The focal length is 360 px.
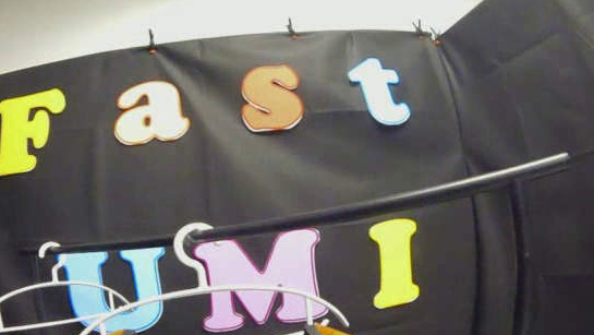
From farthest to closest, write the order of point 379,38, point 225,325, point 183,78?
point 379,38
point 183,78
point 225,325

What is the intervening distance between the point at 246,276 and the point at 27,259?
2.097 ft

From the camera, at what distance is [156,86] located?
100.0 cm

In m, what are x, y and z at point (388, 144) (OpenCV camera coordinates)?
(0.295, -0.081, 1.083)

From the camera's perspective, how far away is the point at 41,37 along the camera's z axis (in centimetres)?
126.5

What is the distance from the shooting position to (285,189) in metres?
0.96

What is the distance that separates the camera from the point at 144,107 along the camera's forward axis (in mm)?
966

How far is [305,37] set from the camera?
3.915 ft

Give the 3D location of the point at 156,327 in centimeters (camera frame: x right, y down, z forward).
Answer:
(-34.9, 48.8, 77.8)

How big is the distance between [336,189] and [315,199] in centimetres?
7.1

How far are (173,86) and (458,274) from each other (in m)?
1.11

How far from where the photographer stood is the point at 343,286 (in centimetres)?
88.3

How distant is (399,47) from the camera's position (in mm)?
1285

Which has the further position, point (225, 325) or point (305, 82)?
point (305, 82)

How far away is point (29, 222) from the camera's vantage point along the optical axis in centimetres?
77.2

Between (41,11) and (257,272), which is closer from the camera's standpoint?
(257,272)

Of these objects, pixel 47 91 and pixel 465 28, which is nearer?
pixel 47 91

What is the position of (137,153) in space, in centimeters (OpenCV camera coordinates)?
(-44.8, -4.7, 91.3)

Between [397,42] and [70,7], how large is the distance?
5.309 feet

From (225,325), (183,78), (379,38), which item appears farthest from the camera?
(379,38)

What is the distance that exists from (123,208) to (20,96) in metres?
0.61

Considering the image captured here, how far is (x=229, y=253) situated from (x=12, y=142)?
794mm

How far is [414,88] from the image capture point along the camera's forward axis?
3.952 ft
